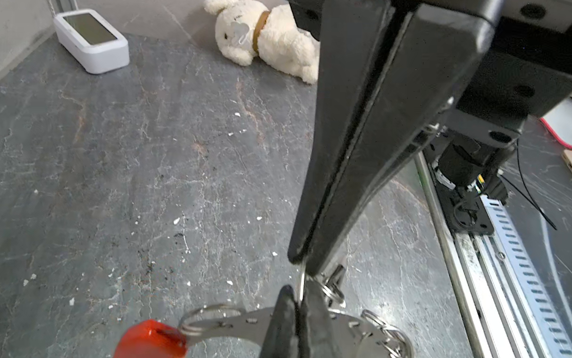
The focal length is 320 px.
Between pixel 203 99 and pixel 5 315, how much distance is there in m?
0.36

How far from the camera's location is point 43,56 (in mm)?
562

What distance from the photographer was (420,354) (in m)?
0.38

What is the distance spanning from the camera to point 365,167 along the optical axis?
8.7 cm

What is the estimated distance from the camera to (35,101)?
1.641 ft

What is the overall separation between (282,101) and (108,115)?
0.948 feet

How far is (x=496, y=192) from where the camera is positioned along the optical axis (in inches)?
20.95

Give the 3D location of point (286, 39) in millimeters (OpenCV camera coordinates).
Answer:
(2, -253, 577)

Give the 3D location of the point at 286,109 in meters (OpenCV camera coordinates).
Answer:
(0.004, -0.125, 0.579)

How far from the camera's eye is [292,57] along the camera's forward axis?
0.60m

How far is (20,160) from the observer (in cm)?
44.0

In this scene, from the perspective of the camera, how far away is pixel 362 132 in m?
0.09

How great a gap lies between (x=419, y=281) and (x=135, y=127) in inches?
18.09

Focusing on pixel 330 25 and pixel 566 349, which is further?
pixel 566 349

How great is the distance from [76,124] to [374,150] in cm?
53.3

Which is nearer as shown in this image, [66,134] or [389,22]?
[389,22]

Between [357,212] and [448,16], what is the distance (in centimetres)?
5.7

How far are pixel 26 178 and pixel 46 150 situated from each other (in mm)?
45

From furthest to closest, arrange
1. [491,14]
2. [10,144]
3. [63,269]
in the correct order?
[10,144]
[63,269]
[491,14]

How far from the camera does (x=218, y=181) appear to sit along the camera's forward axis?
0.47 metres

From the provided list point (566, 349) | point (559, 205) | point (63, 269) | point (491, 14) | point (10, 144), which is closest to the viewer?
point (491, 14)

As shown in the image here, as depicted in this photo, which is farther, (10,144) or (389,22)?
(10,144)

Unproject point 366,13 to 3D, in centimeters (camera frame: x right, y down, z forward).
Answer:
(2.3, -4.4, 8.2)
